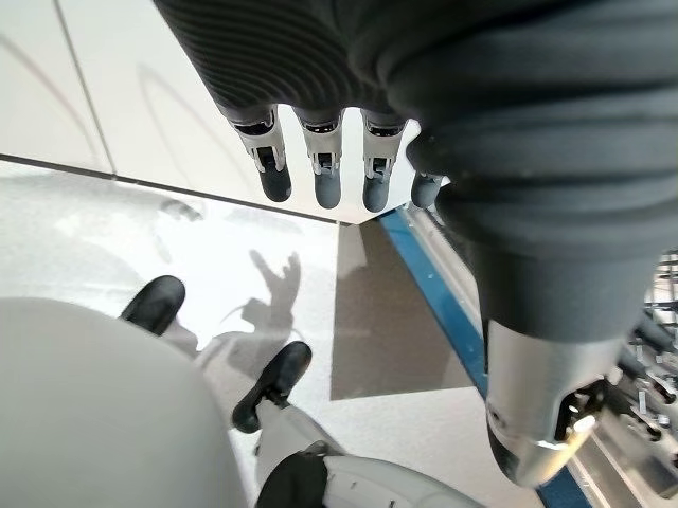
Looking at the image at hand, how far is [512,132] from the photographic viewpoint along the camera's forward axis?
0.061 m

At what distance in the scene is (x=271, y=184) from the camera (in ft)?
0.548

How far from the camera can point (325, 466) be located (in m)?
0.306

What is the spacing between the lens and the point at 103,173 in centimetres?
52.2

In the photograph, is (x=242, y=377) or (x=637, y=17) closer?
(x=637, y=17)

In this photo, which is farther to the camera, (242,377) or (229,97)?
(242,377)

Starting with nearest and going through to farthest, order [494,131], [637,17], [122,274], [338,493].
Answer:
[637,17], [494,131], [338,493], [122,274]

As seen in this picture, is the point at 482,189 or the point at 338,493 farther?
the point at 338,493

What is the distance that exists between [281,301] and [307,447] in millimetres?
341

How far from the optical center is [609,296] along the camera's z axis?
6.8 cm

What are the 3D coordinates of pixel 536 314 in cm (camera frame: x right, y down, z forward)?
(4.4, 0.9, 7.6)

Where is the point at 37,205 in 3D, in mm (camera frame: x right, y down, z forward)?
(-471, -104, 508)

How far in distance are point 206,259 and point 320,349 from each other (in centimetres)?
29.5

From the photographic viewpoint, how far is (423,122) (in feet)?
0.226

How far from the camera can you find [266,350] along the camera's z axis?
66.9 centimetres

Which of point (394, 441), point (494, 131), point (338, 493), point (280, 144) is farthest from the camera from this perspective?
point (394, 441)

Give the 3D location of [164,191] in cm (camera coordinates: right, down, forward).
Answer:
(-31.3, -14.4, 57.7)

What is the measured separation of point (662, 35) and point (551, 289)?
4.4cm

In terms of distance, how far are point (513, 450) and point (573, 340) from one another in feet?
0.267

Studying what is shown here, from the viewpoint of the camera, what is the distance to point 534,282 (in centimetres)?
7.0

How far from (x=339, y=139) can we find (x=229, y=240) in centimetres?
54.3

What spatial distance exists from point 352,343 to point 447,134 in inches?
27.47

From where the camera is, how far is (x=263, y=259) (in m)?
0.665
